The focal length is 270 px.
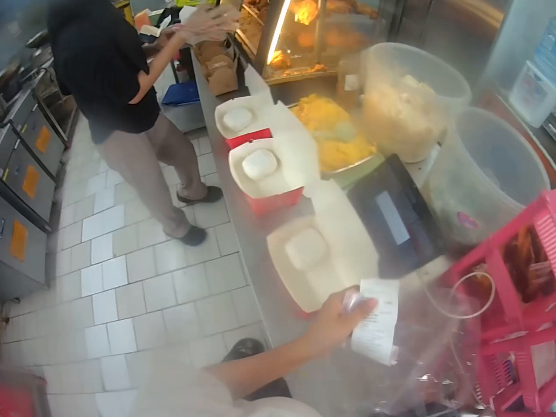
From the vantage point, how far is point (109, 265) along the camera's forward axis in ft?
4.408

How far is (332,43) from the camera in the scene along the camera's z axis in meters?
0.692

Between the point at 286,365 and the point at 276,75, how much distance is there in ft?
2.368

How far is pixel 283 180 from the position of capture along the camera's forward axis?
0.657 meters

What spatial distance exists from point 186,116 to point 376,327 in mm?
2069

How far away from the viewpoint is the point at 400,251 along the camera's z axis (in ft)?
1.662

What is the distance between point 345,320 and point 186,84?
7.225ft

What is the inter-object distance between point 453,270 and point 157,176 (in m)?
1.027

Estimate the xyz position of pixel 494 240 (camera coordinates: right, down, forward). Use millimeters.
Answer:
(369, 45, 347)

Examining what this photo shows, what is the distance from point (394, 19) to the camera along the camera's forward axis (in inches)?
24.60

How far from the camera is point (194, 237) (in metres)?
1.447

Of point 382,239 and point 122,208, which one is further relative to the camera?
point 122,208

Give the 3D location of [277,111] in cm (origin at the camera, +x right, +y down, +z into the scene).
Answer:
(-0.3, -23.5, 62.0)

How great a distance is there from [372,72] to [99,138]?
2.804 ft

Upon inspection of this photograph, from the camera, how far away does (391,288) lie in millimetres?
339

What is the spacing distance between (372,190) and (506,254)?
0.338m

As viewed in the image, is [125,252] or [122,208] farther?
[122,208]

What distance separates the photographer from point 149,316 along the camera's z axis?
1.212 meters

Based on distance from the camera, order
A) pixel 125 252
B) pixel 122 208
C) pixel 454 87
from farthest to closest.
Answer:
1. pixel 122 208
2. pixel 125 252
3. pixel 454 87

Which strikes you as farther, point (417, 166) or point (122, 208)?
point (122, 208)

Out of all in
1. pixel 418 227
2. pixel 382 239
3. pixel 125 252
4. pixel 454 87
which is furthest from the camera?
pixel 125 252

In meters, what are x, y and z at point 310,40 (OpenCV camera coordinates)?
(0.095, -0.530, 0.718)

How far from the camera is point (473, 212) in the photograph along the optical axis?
1.761 feet
